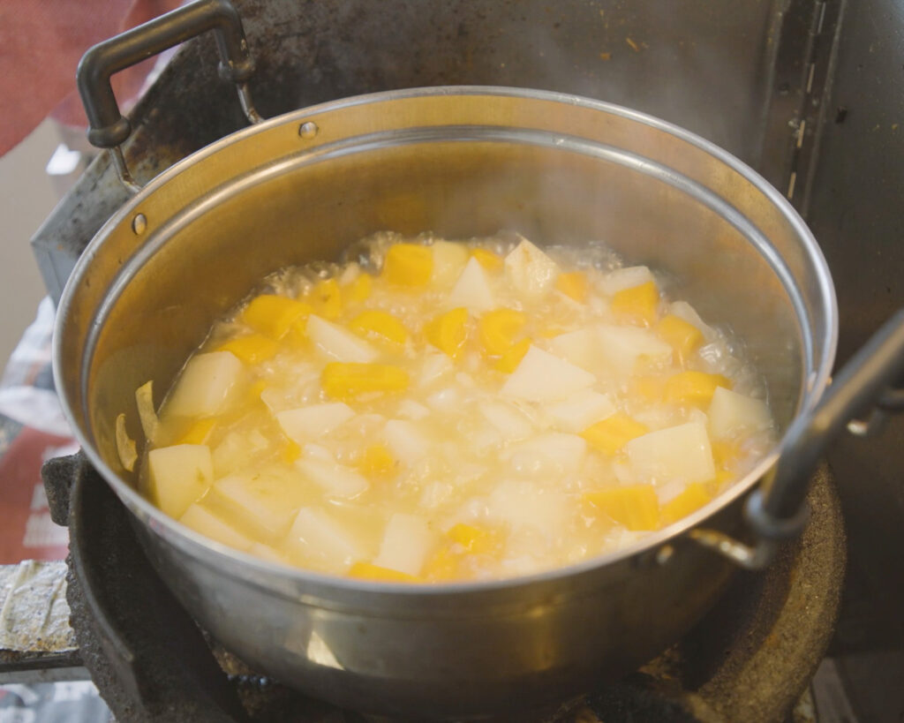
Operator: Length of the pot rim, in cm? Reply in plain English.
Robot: The maximum extent of the pot rim is roughly 28 centimetres.
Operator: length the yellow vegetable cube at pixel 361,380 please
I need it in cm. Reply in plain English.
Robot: The object referred to as the yellow vegetable cube at pixel 361,380 is roughly 4 centimetres long.
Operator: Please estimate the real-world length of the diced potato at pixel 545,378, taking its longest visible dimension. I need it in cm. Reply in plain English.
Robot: Tip to tip, the diced potato at pixel 545,378 measures about 4 centimetres.
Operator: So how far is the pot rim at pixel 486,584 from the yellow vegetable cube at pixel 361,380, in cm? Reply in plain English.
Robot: As the crow flies, the pot rim at pixel 486,584 to the yellow vegetable cube at pixel 361,380 is 22 centimetres.
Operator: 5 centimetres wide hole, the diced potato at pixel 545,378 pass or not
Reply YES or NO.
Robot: YES
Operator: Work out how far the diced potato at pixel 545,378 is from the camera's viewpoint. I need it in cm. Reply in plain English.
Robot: Looking through the camera, the diced potato at pixel 545,378 is about 66 centimetres away.
